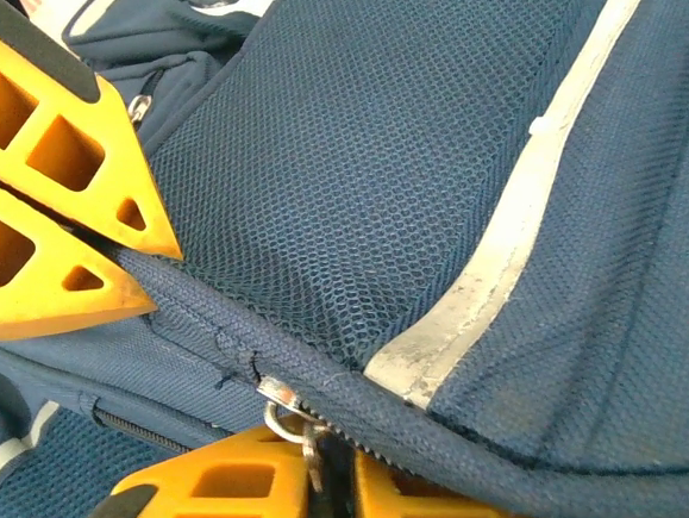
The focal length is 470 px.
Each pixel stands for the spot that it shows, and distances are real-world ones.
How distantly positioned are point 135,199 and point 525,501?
0.077m

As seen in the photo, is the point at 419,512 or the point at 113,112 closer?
the point at 419,512

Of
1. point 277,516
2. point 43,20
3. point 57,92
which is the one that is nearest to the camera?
point 277,516

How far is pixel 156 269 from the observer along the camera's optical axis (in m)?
0.080

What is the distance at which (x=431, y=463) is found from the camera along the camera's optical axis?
61mm

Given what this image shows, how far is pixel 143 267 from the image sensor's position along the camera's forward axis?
8.0cm

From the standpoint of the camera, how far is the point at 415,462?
0.203 feet

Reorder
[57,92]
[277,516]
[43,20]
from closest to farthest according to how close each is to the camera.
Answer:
[277,516] < [57,92] < [43,20]

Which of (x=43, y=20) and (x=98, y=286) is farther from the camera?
(x=43, y=20)

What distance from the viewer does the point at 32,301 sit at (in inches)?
2.86

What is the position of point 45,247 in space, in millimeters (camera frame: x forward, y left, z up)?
(74, 48, 2)

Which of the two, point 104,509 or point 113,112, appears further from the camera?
point 113,112

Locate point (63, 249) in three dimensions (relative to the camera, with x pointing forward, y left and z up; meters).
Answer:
(0.075, 0.046, 0.002)

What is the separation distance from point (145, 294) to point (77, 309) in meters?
0.011

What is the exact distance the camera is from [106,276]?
0.078 metres

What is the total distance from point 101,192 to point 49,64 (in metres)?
0.023

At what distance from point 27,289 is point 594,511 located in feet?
0.282

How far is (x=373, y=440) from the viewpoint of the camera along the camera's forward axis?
0.211 feet

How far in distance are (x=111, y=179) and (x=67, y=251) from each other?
0.015m

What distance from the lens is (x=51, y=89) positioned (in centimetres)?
7.8

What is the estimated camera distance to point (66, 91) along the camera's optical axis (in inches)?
3.13

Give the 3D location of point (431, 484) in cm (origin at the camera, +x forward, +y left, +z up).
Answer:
(6.5, -1.2, -3.2)

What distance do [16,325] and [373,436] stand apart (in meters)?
0.059
